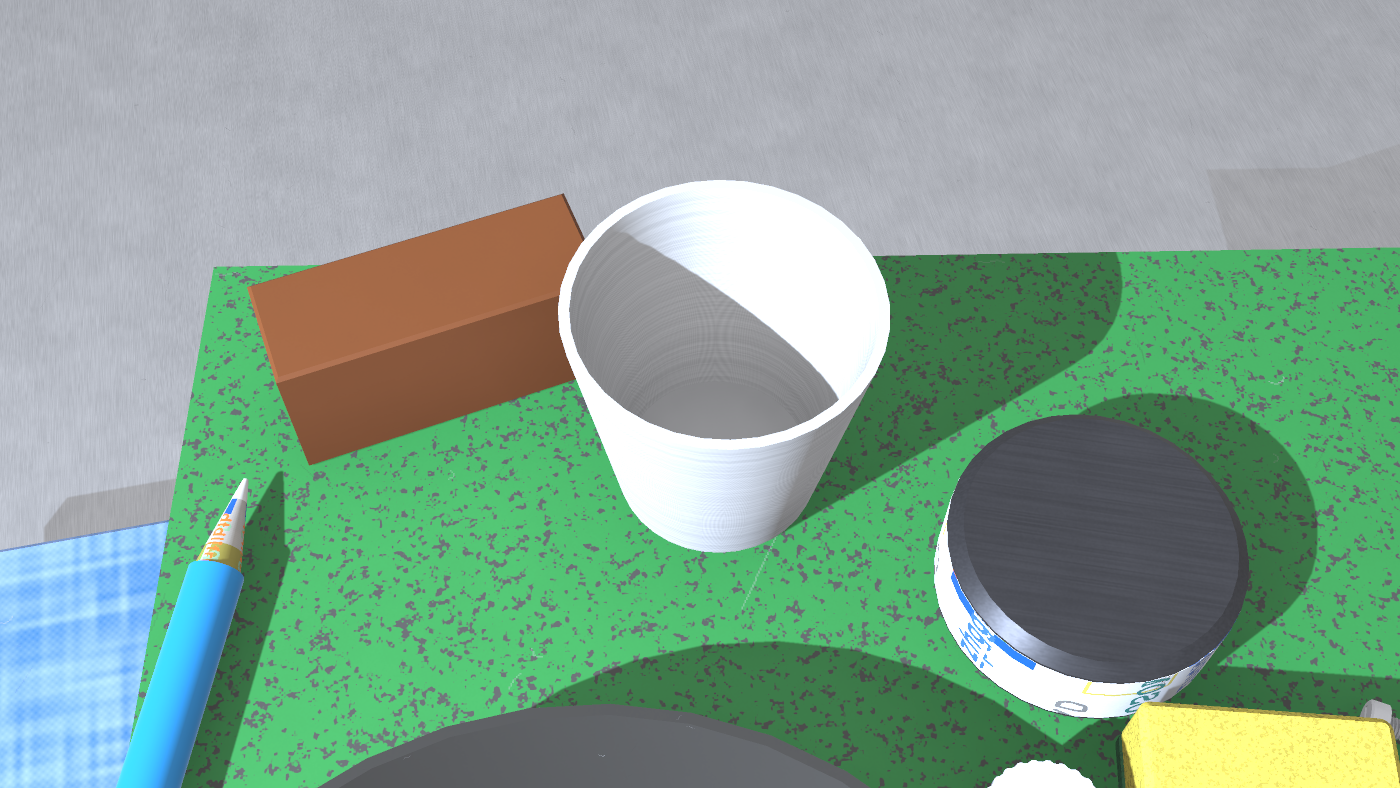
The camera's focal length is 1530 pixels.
Operator: Distance of the cup at pixel 722,353 relative to the block at pixel 420,328?
(A) 0.10 m (B) 0.16 m (C) 0.27 m
Robot: A
Operator: The block at pixel 420,328: less than 0.6 m from camera?
(A) No (B) Yes
Robot: B
Operator: What is the depth value of the cup at pixel 722,353?
(A) 0.48 m (B) 0.83 m (C) 1.43 m (D) 0.28 m
Robot: A
Operator: I need to know if the can at pixel 1089,565 is closer than 0.2 m to the camera.
(A) No (B) Yes
Robot: A
Operator: i need the depth for the spot at 579,213
(A) 0.93 m (B) 1.59 m (C) 0.55 m
Robot: B
Operator: Need depth of the spot at 304,258 from the camera.
(A) 1.55 m (B) 2.98 m
Robot: A
